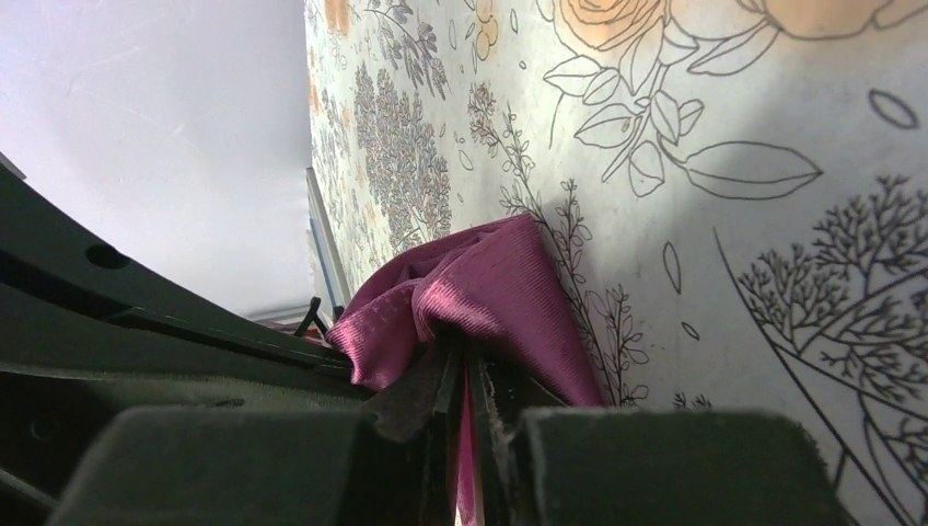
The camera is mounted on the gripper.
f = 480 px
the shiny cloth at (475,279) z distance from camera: 11 centimetres
